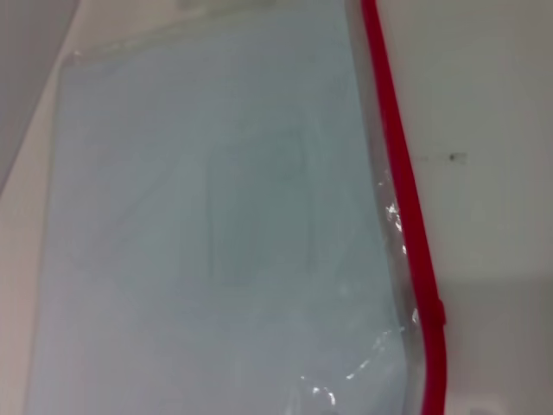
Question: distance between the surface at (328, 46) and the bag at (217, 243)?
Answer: approx. 13.4 cm

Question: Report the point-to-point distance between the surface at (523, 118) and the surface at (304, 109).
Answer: approx. 11.4 cm

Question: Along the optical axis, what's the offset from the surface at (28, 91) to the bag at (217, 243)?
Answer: approx. -8.2 cm

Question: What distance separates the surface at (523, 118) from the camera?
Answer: approx. 25.6 cm

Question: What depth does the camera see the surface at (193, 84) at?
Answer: approx. 34.1 cm

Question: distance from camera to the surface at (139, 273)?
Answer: approx. 30.9 cm

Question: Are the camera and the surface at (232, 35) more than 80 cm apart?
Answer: no

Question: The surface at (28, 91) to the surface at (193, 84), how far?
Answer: approx. 12.8 cm

